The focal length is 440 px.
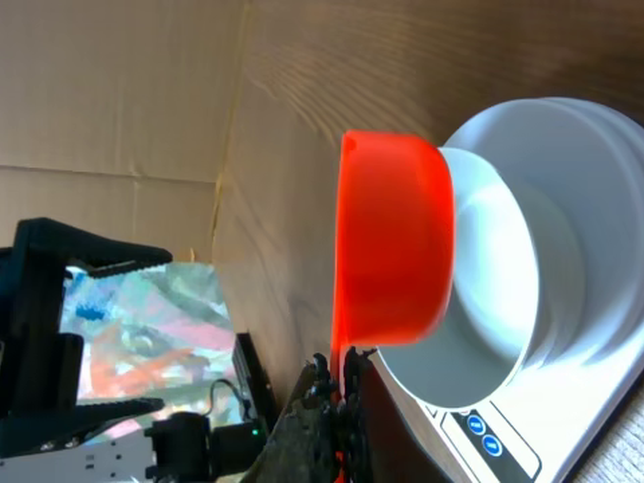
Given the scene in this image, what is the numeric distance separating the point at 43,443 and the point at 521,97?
332mm

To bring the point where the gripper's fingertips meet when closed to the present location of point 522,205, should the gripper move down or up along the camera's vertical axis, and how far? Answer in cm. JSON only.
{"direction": "up", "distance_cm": 4.7}

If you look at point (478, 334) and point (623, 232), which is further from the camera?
point (478, 334)

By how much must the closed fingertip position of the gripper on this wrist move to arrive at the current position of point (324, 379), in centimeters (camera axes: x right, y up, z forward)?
(0.0, 0.7, -0.7)

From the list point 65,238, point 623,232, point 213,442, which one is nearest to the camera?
point 623,232

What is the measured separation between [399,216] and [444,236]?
0.042 feet

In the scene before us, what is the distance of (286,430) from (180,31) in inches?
35.08

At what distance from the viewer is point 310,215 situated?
530 mm

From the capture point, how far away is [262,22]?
745 millimetres

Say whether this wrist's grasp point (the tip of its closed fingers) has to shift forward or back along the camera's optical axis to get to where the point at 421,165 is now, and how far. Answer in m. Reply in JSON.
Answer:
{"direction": "forward", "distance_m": 0.017}

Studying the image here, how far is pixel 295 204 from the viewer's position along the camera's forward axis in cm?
57.7

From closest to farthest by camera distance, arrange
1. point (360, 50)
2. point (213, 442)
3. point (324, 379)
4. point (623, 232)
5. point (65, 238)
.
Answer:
point (324, 379)
point (623, 232)
point (65, 238)
point (360, 50)
point (213, 442)

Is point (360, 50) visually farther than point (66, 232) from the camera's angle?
Yes

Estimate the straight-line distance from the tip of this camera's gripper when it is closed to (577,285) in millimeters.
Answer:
129

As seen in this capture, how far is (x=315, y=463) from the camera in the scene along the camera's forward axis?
2.48 inches

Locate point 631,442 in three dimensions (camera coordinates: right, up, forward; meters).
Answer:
(0.142, -0.092, 0.197)

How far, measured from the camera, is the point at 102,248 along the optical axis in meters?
0.279

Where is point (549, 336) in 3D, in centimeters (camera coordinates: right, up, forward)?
(8.6, -3.6, 16.4)

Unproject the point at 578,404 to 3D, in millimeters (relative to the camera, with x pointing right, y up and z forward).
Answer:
(119, -75, 199)

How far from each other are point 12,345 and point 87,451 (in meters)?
0.320

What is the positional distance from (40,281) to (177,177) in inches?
27.63

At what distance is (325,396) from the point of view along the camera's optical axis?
80 mm

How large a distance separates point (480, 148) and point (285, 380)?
1.489 ft

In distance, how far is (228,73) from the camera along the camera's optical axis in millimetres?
877

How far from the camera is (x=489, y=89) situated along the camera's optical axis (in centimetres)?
28.1

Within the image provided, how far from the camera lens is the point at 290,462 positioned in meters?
0.063

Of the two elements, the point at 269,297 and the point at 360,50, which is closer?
the point at 360,50
